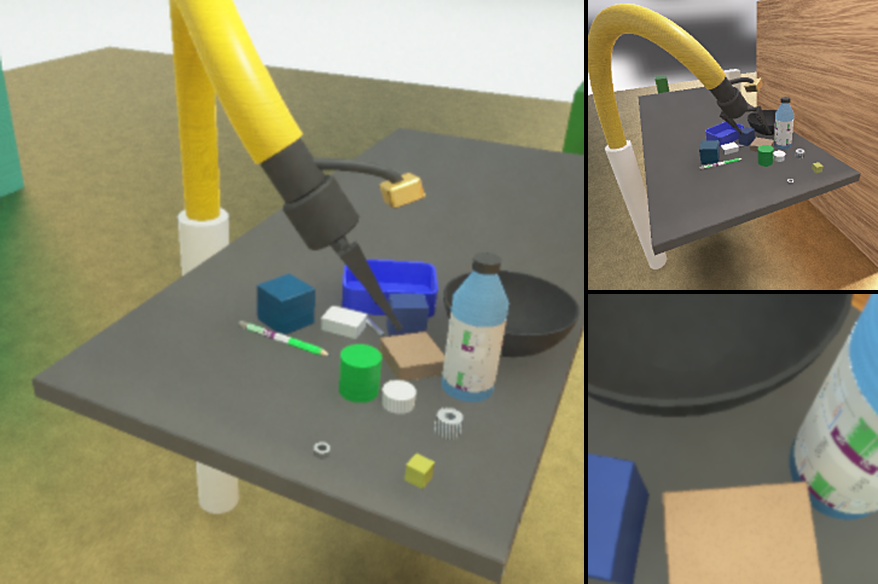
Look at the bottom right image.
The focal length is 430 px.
Going straight from the box located at <741, 556> to the spot at <615, 336> covers 146 millimetres.
Looking at the box located at <741, 556> and the spot at <615, 336>, the camera sits closer to the box located at <741, 556>.
Relative to the camera, the spot at <687, 544> sits at a depth of 187 millimetres.
Measured from the camera, the spot at <784, 463> is 228 millimetres away.
